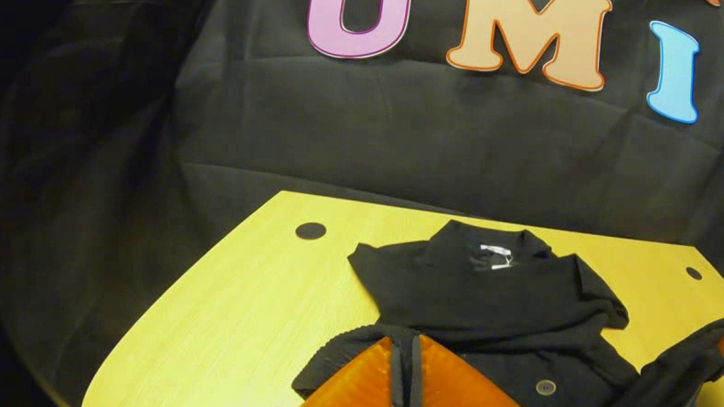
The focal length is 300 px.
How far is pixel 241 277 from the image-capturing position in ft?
1.158

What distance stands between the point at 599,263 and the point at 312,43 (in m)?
0.806

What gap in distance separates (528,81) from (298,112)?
51.2 cm

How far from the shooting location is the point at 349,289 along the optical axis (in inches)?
13.53

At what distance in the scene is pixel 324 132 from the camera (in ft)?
2.124

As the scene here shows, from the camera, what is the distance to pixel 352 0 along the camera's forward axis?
1.649ft

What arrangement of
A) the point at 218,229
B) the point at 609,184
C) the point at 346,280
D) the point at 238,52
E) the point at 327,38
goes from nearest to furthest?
the point at 346,280, the point at 609,184, the point at 327,38, the point at 238,52, the point at 218,229

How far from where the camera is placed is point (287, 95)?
0.645 meters

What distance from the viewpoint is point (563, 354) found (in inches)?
8.39

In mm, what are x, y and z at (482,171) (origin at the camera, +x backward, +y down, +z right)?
(-556, -77, 245)

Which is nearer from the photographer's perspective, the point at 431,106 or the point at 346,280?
the point at 346,280

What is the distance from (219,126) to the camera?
713mm

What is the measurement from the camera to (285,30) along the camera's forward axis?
58.6 cm

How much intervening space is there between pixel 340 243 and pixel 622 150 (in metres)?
0.599

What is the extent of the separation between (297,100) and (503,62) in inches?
18.27

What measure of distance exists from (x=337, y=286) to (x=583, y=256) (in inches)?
17.28

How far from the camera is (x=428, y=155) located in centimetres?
58.6

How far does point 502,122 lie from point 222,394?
2.113ft

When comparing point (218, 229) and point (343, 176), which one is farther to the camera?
point (218, 229)

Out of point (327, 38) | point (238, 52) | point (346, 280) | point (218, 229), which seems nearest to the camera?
point (346, 280)

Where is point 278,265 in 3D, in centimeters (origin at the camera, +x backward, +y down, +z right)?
(-38.0, 9.5, -11.8)

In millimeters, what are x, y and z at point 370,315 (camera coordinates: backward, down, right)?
(-304, 142, 6)

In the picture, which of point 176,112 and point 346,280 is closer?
point 346,280
